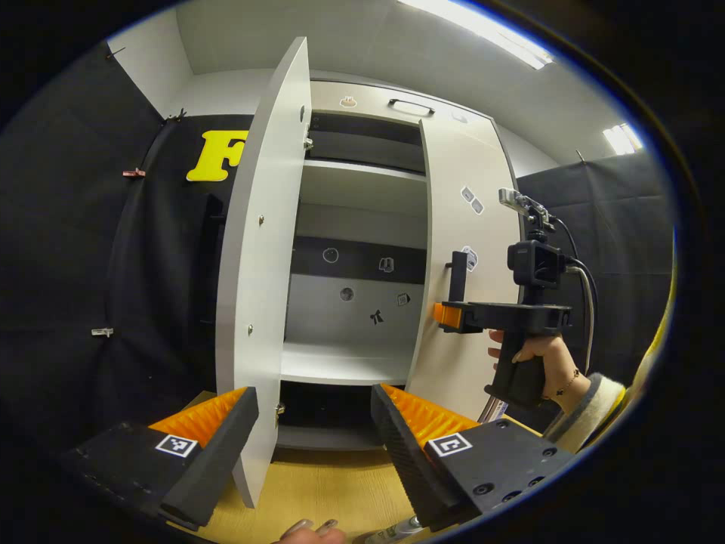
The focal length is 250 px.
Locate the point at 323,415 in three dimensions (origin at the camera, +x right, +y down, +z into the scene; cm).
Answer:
(-8.0, 41.9, 51.8)

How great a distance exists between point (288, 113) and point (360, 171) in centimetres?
25.1

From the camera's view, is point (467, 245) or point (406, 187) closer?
point (467, 245)

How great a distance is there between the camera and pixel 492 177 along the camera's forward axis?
1.547 feet

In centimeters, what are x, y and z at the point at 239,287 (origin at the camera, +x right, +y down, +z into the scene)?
(-7.7, 1.1, 13.6)

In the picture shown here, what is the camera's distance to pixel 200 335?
0.72 m

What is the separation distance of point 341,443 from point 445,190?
0.64 meters

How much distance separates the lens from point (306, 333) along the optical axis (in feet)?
2.15

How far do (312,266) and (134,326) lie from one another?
2.423ft

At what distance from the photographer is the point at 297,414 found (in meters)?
0.50

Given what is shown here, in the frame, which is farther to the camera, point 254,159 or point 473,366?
point 473,366

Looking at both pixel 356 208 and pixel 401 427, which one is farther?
pixel 356 208

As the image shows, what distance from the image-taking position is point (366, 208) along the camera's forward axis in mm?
690

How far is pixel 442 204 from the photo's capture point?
0.44 metres

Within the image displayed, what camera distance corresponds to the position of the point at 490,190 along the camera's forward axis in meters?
0.47

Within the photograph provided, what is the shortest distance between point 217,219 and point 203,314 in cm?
41.4

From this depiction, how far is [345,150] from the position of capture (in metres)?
0.62
